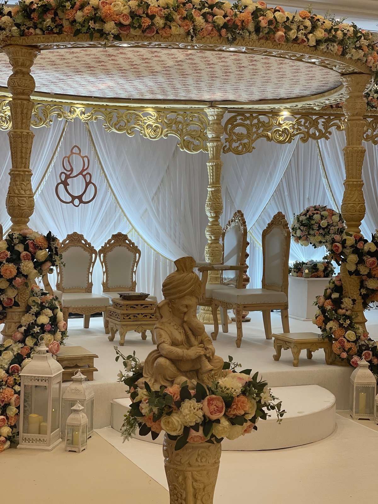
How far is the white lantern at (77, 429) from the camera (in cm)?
645.2
